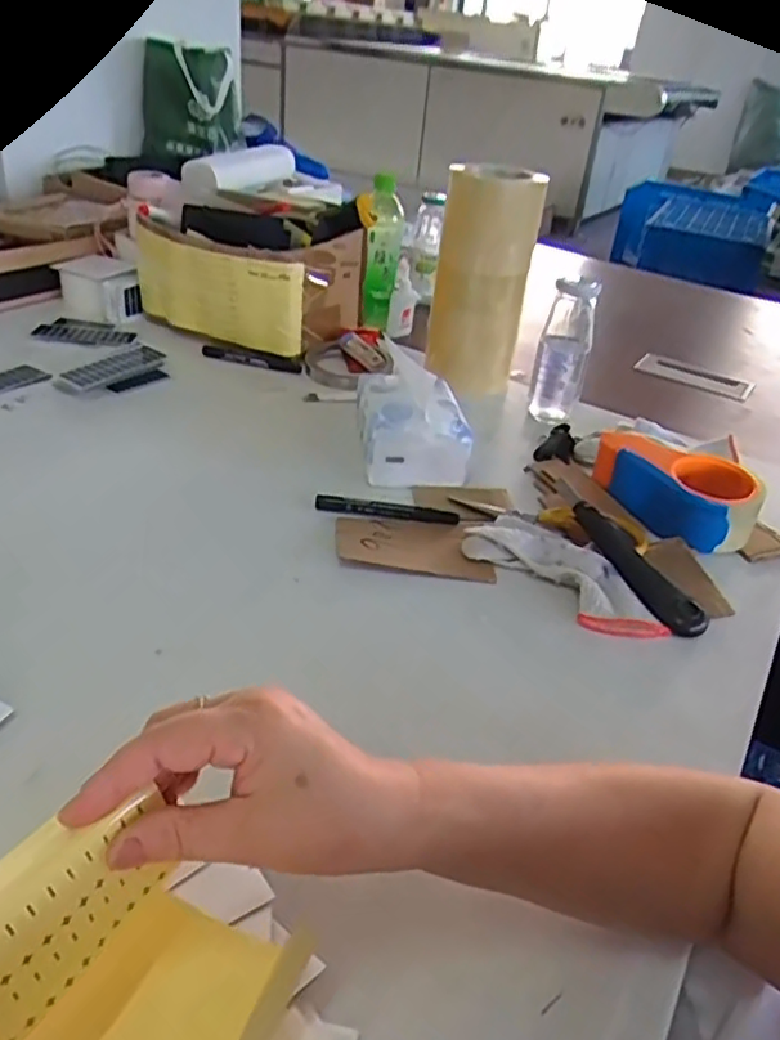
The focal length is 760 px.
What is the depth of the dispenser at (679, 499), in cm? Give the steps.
Edge pixels: (592, 467), (757, 520)
Real span ≈ 16.8 cm
Apparent span = √((757 - 592)² + (520 - 467)²) = 173 px
Depth = focal length · real span / apparent span = 760 · 16.8 / 173 = 73.8 cm
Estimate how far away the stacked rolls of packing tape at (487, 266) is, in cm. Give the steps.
Edge pixels: (500, 165), (462, 397)
Real span ≈ 28.5 cm
Apparent span = √((500 - 462)² + (397 - 165)²) = 235 px
Depth = focal length · real span / apparent span = 760 · 28.5 / 235 = 92.2 cm
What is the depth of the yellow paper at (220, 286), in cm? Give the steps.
Edge pixels: (136, 265), (302, 316)
Real span ≈ 22.0 cm
Apparent span = √((302 - 136)² + (316 - 265)²) = 174 px
Depth = focal length · real span / apparent span = 760 · 22.0 / 174 = 96.1 cm
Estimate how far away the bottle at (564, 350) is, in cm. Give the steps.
Edge pixels: (581, 277), (546, 423)
Real span ≈ 17.7 cm
Apparent span = √((581 - 546)² + (423 - 277)²) = 150 px
Depth = focal length · real span / apparent span = 760 · 17.7 / 150 = 89.7 cm
